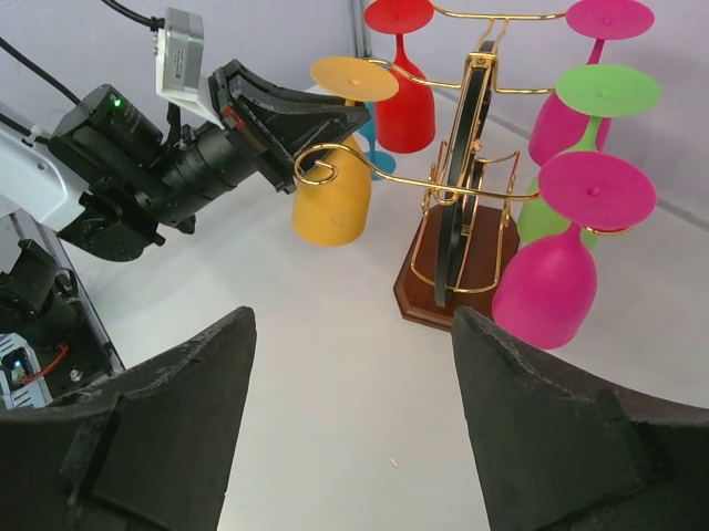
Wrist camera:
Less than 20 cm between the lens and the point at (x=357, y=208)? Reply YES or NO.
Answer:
NO
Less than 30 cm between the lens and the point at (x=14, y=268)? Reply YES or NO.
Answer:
NO
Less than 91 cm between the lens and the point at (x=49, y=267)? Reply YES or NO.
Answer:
YES
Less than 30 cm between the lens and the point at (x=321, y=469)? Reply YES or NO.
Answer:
NO
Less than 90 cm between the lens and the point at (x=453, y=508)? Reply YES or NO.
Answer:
YES
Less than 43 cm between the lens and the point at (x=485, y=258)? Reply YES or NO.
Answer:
NO
